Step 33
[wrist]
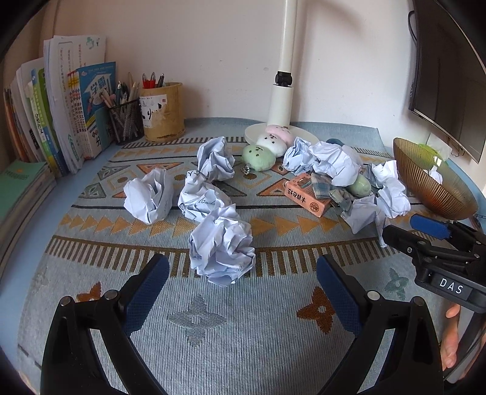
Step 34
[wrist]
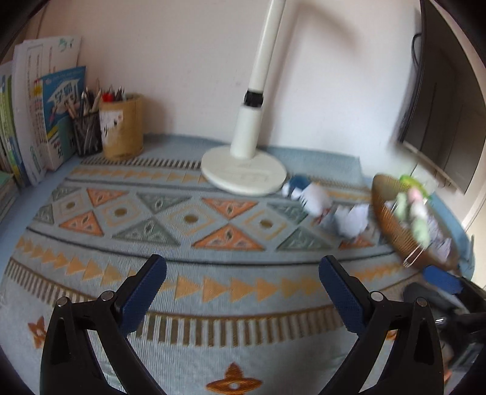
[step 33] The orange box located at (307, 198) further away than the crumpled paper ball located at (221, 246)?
Yes
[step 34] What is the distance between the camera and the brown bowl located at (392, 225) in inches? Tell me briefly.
About 8.3 in.
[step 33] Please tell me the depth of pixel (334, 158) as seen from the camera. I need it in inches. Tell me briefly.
Roughly 7.8 in from the viewpoint.
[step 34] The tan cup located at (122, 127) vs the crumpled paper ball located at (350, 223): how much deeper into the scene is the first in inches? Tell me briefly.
The gap is 2.0 in.
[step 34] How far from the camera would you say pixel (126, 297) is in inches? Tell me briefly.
The depth is 2.4 in.
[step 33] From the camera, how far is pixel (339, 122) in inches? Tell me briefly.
Roughly 17.1 in from the viewpoint.
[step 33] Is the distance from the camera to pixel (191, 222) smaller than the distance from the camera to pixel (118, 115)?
Yes
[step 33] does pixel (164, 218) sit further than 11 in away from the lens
No
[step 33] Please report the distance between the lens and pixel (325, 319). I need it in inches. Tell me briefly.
Roughly 4.6 in.
